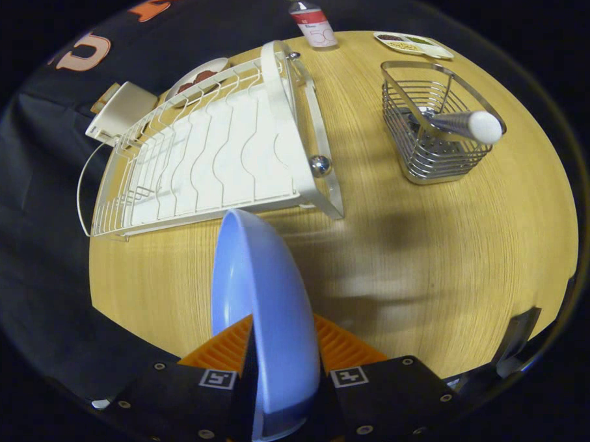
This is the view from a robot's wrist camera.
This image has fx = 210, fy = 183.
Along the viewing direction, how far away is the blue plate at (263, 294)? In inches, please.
Its depth is about 3.1 in.

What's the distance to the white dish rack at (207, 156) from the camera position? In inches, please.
Looks like 10.7 in.

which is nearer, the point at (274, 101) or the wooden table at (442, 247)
That's the point at (274, 101).

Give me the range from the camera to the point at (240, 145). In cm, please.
It's roughly 25.5 cm from the lens.

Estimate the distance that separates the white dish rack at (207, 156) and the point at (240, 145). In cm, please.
That's roughly 5.5 cm.

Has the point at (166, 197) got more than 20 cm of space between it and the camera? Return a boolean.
true

